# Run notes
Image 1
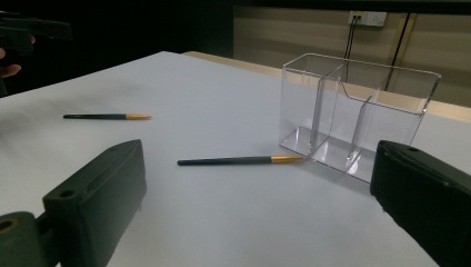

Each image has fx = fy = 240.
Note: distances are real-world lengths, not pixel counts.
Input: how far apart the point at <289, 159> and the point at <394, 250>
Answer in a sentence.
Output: I'd say 12.3 centimetres.
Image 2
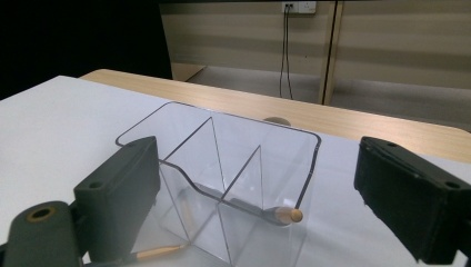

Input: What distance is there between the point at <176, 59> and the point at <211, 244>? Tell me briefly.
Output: About 180.4 centimetres.
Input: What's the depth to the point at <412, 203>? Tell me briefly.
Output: 7.0 centimetres.
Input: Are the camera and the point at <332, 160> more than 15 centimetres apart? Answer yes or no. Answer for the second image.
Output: yes
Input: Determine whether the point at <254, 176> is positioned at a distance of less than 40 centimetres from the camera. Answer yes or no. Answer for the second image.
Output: yes
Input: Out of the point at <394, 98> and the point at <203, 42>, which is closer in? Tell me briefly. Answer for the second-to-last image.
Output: Closer: the point at <394, 98>
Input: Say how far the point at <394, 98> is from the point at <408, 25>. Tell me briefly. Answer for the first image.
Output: roughly 126.4 centimetres
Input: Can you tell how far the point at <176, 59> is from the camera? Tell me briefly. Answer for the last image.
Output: About 181.4 centimetres from the camera.
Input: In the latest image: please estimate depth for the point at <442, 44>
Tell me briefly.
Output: Looks like 109.0 centimetres.
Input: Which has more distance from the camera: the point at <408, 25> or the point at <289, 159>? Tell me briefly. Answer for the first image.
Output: the point at <408, 25>
